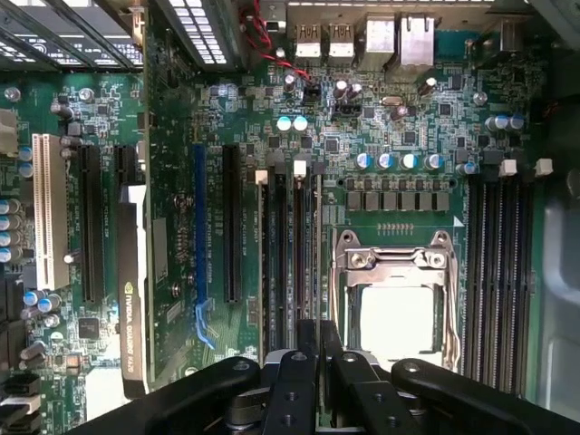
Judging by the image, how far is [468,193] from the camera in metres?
0.210

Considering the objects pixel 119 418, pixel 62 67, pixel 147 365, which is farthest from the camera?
pixel 62 67

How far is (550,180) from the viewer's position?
0.209m

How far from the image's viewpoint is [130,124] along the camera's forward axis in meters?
0.206

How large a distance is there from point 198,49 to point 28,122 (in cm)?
11.4

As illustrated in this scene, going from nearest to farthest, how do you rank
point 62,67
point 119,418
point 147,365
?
point 119,418 < point 147,365 < point 62,67

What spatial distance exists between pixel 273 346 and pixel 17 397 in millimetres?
154

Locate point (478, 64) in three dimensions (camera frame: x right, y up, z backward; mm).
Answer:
(109, 90, -203)

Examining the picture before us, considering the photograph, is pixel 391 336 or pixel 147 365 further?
pixel 391 336

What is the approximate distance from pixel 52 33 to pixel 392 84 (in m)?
0.174

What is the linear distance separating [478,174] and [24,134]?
0.858 feet

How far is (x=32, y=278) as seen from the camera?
7.97 inches

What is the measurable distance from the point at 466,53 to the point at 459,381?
18.7 cm

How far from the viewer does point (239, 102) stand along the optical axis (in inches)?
8.11

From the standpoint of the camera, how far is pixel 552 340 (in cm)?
21.0

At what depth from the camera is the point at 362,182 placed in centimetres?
20.9

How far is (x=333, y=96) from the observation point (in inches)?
8.10

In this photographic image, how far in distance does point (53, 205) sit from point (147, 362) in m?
0.110

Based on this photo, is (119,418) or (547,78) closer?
(119,418)

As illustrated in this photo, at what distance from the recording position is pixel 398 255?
0.209m

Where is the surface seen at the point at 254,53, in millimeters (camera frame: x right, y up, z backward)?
(-20, 93, -197)

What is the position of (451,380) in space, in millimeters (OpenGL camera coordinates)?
(43, -42, -94)

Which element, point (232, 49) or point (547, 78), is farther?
point (547, 78)
